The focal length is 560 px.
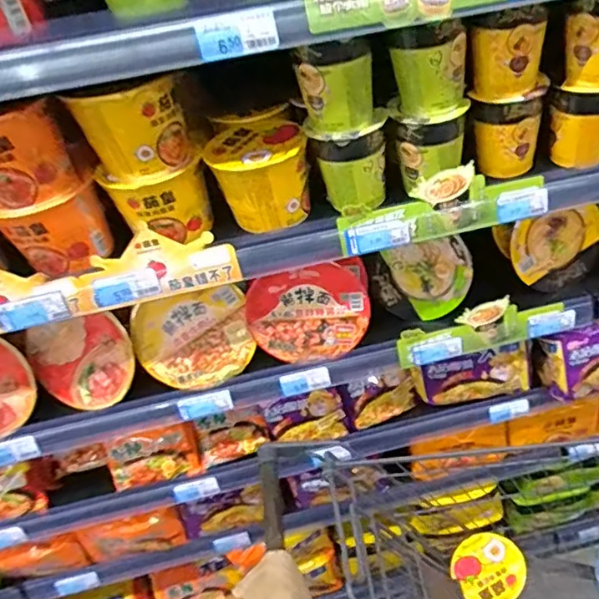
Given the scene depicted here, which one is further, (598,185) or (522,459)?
(522,459)

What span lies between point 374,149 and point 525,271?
1.231ft

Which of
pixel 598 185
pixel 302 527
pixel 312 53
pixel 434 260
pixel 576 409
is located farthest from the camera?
pixel 302 527

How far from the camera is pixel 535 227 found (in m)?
0.898

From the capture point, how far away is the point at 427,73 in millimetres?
662

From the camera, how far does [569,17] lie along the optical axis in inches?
25.71

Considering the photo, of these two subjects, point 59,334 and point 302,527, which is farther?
point 302,527

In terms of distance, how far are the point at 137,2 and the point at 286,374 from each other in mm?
544

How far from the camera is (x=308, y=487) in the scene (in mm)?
1139

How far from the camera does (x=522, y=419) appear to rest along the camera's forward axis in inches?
43.51

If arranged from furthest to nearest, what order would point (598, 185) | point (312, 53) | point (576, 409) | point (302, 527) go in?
1. point (302, 527)
2. point (576, 409)
3. point (598, 185)
4. point (312, 53)

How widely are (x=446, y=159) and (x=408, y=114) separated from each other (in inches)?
3.06

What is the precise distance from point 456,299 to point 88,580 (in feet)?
3.188

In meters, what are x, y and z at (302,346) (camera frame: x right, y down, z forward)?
(0.009, 0.077, 0.906)

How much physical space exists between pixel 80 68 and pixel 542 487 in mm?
1223

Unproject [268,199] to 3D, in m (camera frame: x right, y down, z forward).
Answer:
(-0.034, -0.126, 0.737)

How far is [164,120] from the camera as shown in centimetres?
69.0

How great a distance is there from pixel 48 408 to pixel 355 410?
1.677ft

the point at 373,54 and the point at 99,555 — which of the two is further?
the point at 99,555

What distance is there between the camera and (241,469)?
1.069 meters

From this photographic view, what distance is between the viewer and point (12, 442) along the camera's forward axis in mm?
938

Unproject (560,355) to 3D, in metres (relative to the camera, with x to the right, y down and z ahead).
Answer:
(0.472, 0.101, 0.952)

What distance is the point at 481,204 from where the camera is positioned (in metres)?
0.750
